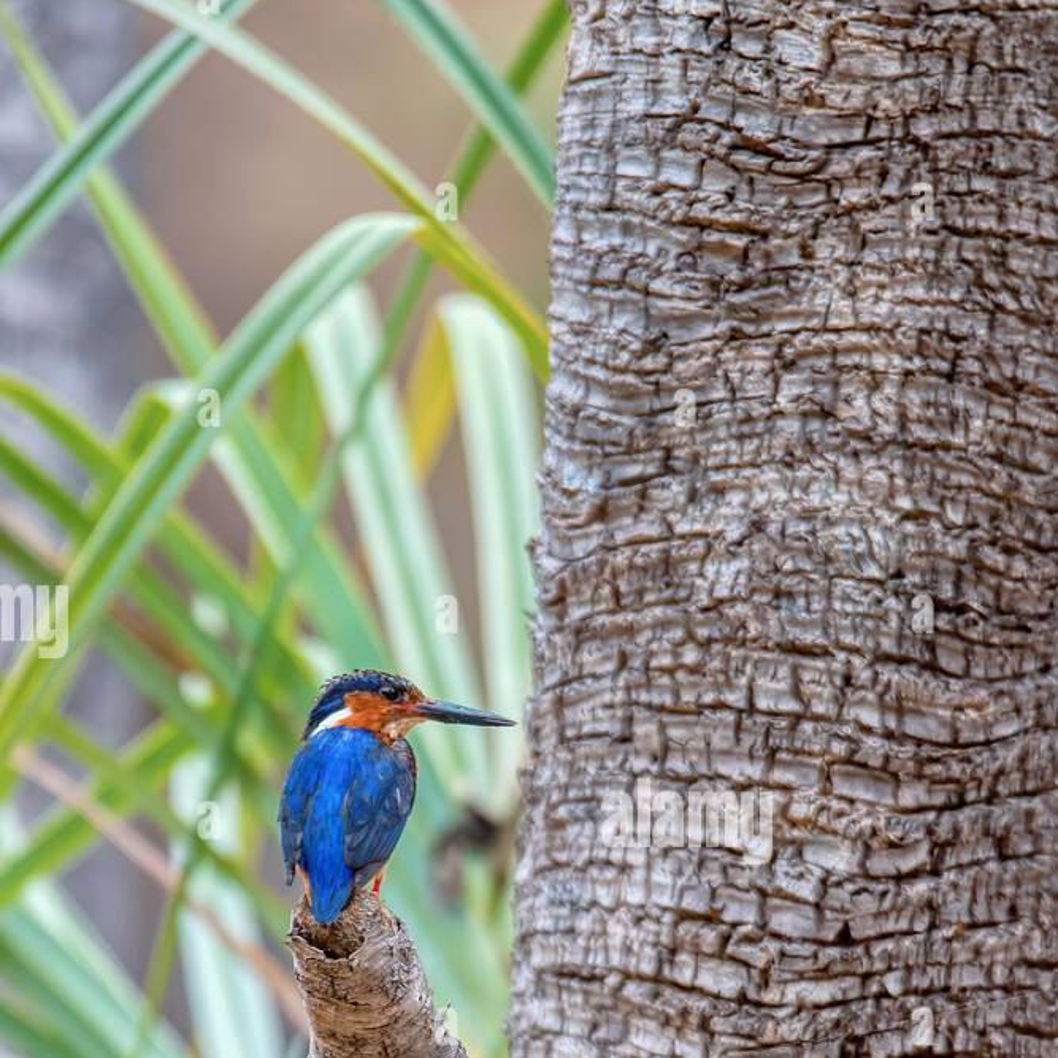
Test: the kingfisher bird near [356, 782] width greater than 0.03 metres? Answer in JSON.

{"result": true}

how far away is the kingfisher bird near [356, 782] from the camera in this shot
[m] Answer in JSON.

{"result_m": 1.37}

